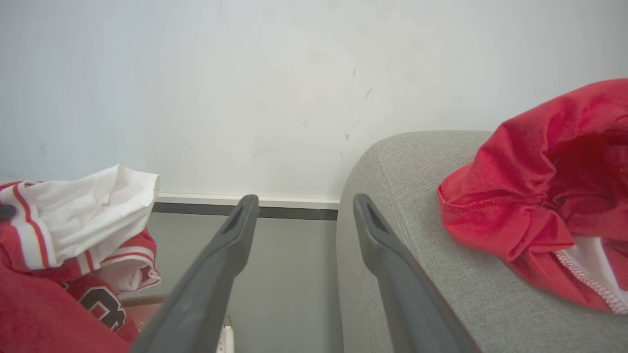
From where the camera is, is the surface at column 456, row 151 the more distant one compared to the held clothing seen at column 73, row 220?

Yep.

